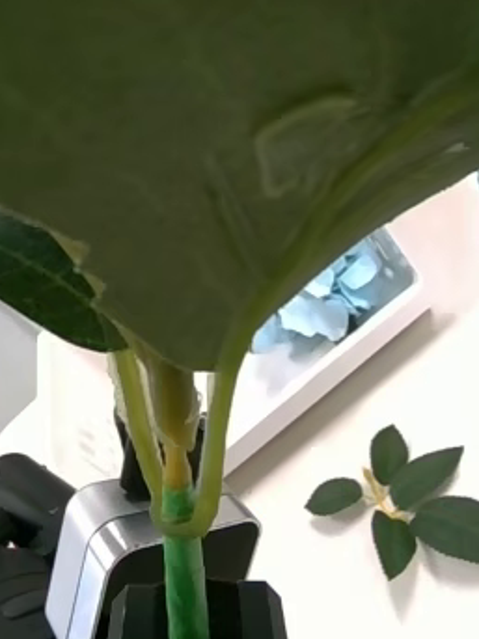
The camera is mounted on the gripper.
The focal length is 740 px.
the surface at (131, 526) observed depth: 16.8 centimetres.
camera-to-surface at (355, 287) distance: 66.5 centimetres.
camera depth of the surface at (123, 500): 17.5 centimetres.
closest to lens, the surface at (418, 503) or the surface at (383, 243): The surface at (418, 503).
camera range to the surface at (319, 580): 53.1 centimetres.
